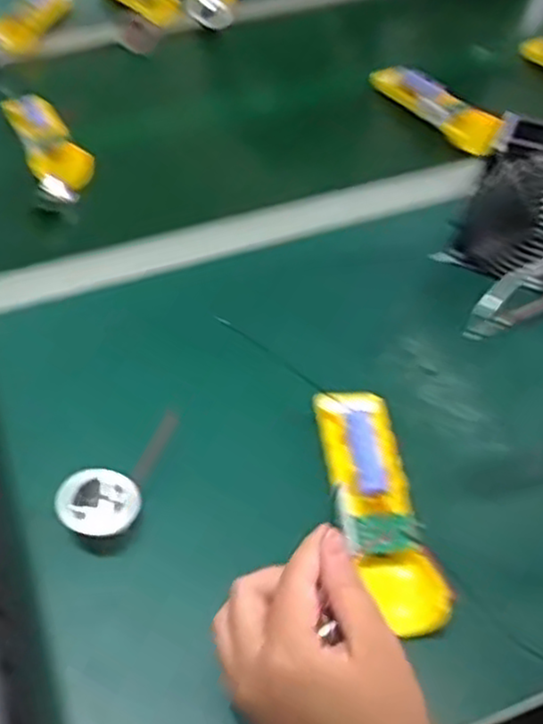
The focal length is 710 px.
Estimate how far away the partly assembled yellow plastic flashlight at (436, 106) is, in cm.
76.6
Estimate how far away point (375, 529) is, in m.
0.429
